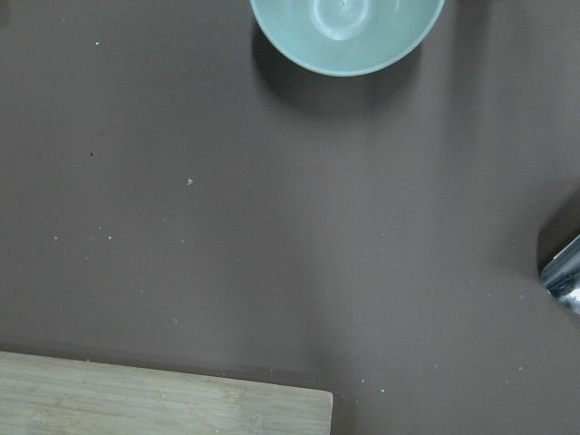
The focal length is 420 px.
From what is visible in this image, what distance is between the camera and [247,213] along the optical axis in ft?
1.158

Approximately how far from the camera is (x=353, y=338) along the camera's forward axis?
14.11 inches

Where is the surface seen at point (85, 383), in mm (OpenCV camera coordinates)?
(-183, 150, 373)

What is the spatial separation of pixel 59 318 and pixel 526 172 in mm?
418

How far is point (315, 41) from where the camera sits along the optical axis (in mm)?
319

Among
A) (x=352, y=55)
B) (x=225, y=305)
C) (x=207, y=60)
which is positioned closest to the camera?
(x=352, y=55)

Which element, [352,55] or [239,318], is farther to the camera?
[239,318]

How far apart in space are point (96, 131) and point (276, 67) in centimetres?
16.1

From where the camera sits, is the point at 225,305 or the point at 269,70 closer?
the point at 269,70

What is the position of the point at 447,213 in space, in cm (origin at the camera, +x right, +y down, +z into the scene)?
(12.7, -0.2, 34.1)

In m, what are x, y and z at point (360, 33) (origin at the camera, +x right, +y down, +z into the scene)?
(0.053, -0.140, 0.321)

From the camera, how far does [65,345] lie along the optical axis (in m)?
0.381

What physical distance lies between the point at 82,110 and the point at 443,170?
0.303 m

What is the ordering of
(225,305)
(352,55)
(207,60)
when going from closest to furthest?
1. (352,55)
2. (207,60)
3. (225,305)

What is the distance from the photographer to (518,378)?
35.2 cm

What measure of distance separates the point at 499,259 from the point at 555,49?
0.169 m

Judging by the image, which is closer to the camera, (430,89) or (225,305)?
(430,89)

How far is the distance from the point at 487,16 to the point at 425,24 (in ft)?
0.267

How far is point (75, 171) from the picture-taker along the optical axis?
0.360m

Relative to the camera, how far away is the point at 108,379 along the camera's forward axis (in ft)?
1.207

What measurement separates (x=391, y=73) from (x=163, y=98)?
7.35 inches

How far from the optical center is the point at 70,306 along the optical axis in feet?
1.229

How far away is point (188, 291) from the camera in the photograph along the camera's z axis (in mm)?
364
